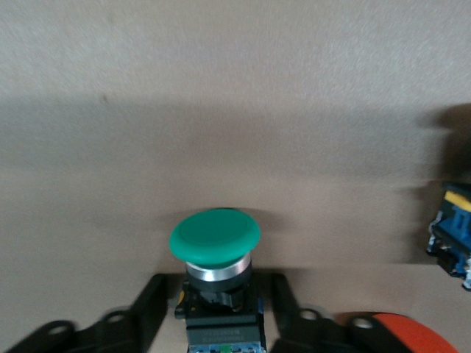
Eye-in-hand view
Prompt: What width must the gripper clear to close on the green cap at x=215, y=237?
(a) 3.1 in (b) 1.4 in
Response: (b)

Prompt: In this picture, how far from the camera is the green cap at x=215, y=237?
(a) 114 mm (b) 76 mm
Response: (a)

